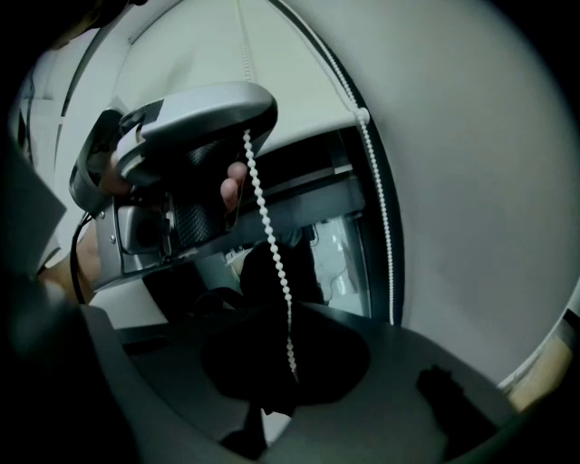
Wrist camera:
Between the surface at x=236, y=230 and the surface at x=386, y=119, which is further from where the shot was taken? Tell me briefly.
The surface at x=236, y=230 is more distant.
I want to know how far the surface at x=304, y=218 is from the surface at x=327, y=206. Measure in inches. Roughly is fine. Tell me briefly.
The distance is about 2 inches.
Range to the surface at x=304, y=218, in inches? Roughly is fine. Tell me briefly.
Looks like 11 inches.
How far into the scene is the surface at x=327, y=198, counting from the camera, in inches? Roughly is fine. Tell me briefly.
The camera is 10 inches from the surface at x=327, y=198.
